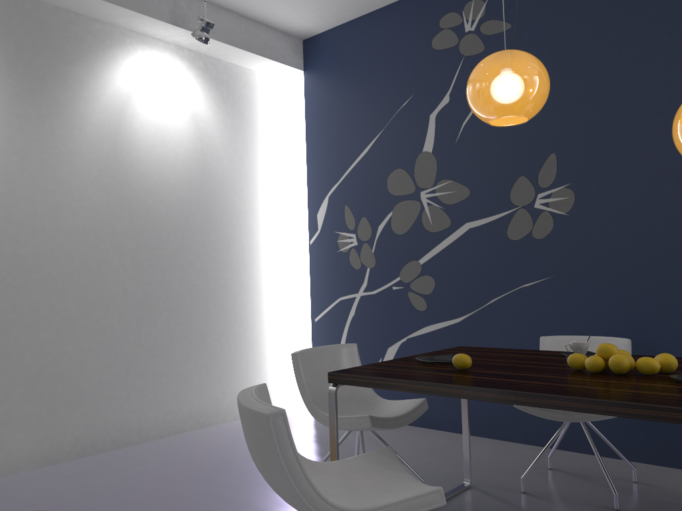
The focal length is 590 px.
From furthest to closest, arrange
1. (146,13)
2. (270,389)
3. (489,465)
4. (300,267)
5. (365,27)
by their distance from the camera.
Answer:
(300,267) → (270,389) → (365,27) → (146,13) → (489,465)

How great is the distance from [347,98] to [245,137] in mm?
1006

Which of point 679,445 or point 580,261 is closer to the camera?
point 679,445

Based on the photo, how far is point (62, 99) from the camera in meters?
4.19

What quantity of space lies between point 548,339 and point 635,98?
1.60m

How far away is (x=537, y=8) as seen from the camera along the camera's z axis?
4.11 metres

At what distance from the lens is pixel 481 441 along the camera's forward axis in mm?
4237

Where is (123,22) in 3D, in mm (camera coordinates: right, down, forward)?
(-1654, -1771, 4493)

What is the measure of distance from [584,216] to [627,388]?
2.15 metres

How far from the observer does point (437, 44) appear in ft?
15.2

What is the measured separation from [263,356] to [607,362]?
3624 mm

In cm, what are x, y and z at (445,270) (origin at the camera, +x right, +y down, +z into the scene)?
(81, 12, 457)

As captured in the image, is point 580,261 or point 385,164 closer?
point 580,261

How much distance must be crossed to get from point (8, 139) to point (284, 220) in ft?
8.21

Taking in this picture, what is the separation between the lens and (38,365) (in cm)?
397

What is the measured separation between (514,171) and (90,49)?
3.23m

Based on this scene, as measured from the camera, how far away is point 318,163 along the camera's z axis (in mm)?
5488

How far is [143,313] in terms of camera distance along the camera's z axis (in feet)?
15.0

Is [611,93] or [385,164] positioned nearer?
[611,93]

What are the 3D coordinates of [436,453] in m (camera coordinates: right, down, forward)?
(0.64, 1.33, 3.98)

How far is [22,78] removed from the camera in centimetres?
399

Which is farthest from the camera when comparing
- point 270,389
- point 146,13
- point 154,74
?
point 270,389

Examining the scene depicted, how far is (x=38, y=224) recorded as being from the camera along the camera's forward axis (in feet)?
13.2
